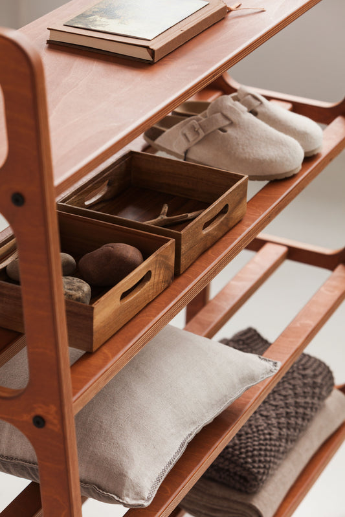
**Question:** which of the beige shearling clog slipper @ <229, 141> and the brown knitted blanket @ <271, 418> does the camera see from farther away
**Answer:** The brown knitted blanket, it's more distant.

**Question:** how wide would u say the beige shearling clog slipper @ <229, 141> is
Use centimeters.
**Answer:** It's about 11.0 centimeters across.

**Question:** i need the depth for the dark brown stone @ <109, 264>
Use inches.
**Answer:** Close to 58.4 inches.

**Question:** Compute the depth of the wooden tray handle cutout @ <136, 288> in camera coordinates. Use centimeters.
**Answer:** Maybe 147.7 centimeters.

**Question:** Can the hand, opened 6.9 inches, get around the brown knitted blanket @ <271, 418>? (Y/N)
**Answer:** N.

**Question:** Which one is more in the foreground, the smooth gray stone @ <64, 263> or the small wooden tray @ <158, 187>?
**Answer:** It looks like the smooth gray stone is nearer.

